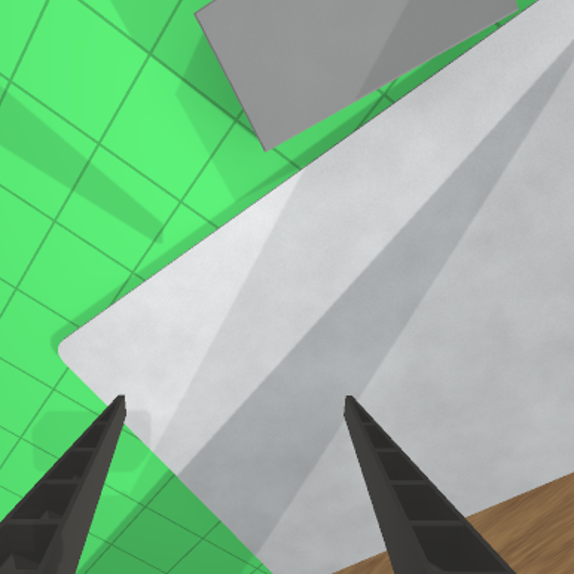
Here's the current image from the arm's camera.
distance from fingertips to the spot at pixel [61, 142] - 14.4 centimeters
Wrist image vertical direction from the gripper axis for the block - up
end effector approach offset of the block - 1.6 centimeters
the block horizontal side vs hand - right
side offset from the jaws to the spot at pixel [457, 375] - right 12.0 centimeters
